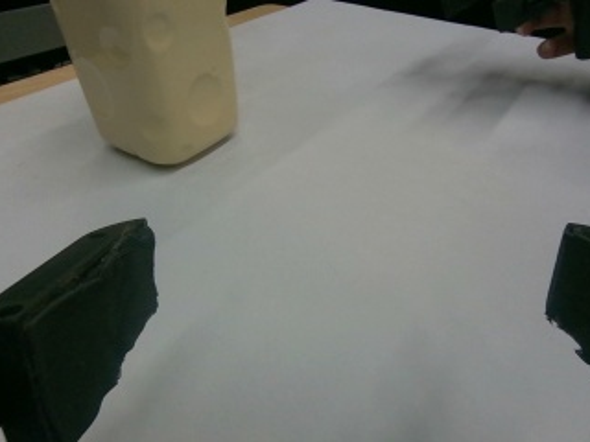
Estimate the distance from the camera to the cup at pixel x=152, y=78. Use m. Answer in a sentence.
Its depth is about 0.233m.
Less than 0.11m between the lens and the surface at x=91, y=190? Yes or no?
no
Report the depth value at the surface at x=528, y=113. Use m. Answer in a sentence.
I'd say 0.343m.
Which of the surface at x=211, y=174 and the surface at x=432, y=295 is the camera farther from? Tell me briefly.
Looks like the surface at x=211, y=174.
Find out if the surface at x=198, y=69 is farther than 0.6m from the camera
Yes or no?
no
